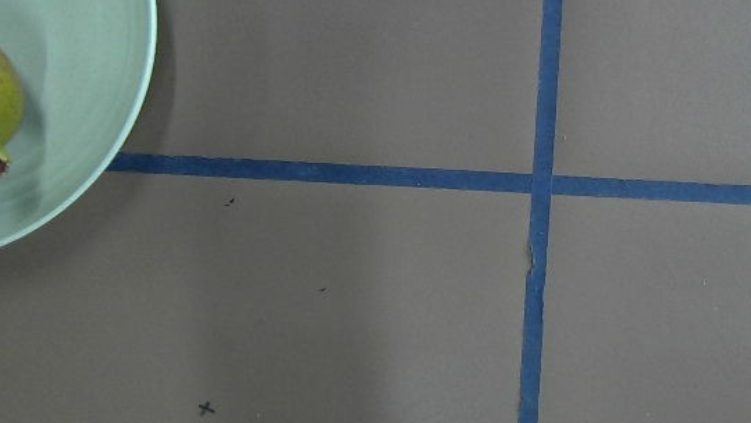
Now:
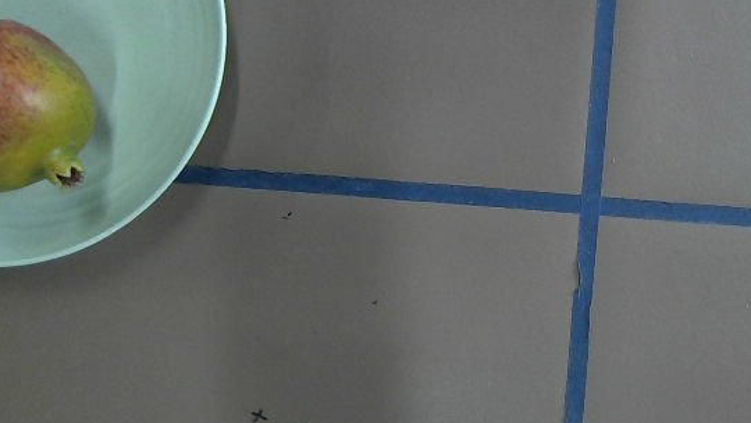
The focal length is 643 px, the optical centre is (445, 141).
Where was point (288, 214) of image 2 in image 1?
[231, 202]
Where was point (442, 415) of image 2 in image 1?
[395, 402]
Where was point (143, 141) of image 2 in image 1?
[77, 129]
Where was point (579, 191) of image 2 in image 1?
[530, 170]
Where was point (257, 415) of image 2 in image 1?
[204, 408]
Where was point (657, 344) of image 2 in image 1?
[612, 324]
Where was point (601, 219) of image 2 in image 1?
[553, 198]
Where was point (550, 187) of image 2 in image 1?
[500, 166]
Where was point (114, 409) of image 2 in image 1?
[57, 406]
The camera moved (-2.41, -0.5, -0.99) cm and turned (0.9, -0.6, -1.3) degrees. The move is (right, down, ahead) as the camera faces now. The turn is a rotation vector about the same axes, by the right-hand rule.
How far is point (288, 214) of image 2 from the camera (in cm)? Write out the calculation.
Match in image 1: (231, 202)
Lens distortion: small
Without the rotation = (231, 202) rotated by (-0.9, 0.6, 1.3) degrees = (237, 207)
Parallax in x = 237 - 288 = -51 px
Pixels from centre = 237 - 445 = -208 px
Depth = (focal length × move right - pixels from centre × move ahead) / parallax = (643 × (-2.41) - (-208) × (-0.99)) / (-51) = (-1549.63 - 205.92) / (-51) = -1755.55 / (-51) = 34.4 cm
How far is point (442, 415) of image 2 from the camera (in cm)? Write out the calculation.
Match in image 1: (395, 402)
Lens distortion: small
Without the rotation = (395, 402) rotated by (-0.9, 0.6, 1.3) degrees = (395, 412)
Parallax in x = 395 - 442 = -47 px
Pixels from centre = 395 - 445 = -50 px
Depth = (focal length × move right - pixels from centre × move ahead) / parallax = (643 × (-2.41) - (-50) × (-0.99)) / (-47) = (-1549.63 - 49.5) / (-47) = -1599.13 / (-47) = 34.0 cm
